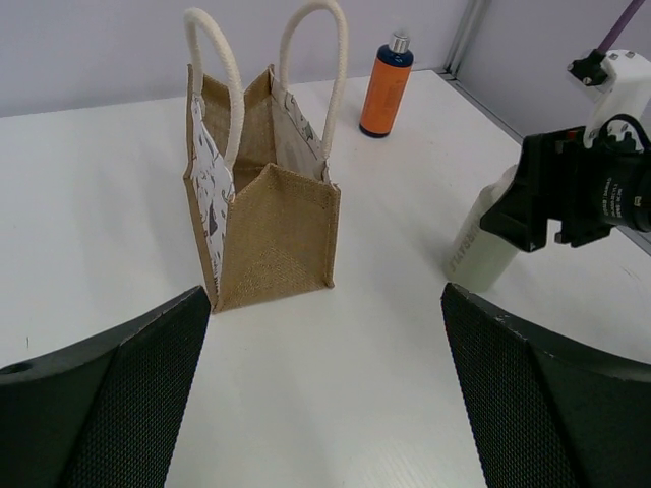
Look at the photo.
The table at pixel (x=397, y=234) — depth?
Looks like 53.0 cm.
